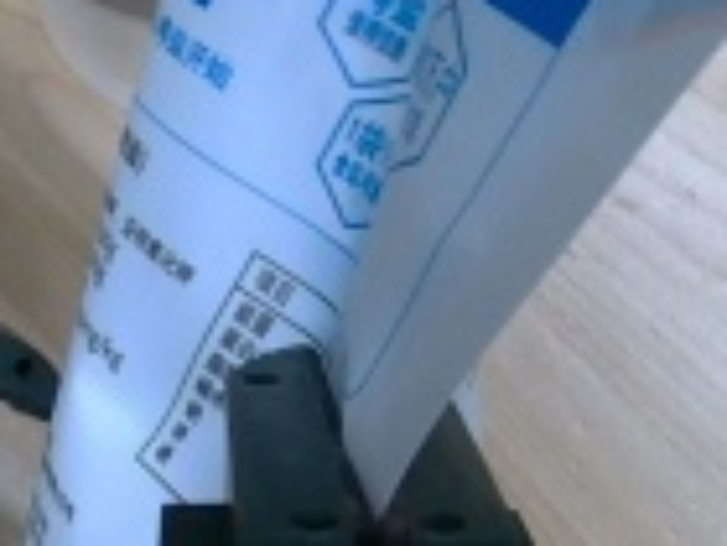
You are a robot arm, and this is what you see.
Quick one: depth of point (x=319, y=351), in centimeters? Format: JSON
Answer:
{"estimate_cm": 12.8}
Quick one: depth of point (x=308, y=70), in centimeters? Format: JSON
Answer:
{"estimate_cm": 12.0}
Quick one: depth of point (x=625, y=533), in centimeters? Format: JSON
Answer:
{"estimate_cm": 25.0}
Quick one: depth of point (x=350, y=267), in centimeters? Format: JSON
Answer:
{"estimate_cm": 12.6}
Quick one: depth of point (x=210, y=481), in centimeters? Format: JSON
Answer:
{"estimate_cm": 13.3}
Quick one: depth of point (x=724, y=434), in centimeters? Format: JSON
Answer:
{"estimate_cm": 25.5}
